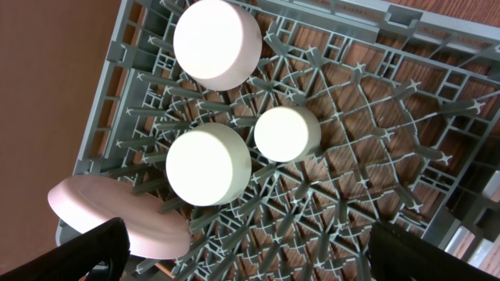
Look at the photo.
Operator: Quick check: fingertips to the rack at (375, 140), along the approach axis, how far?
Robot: 0.228 metres.
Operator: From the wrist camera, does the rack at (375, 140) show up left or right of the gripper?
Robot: Right.
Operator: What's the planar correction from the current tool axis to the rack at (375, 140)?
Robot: Right 0.165 metres, then down 0.067 metres.
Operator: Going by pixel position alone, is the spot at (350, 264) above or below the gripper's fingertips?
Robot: Below.
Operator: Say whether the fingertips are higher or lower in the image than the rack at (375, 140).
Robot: Lower.
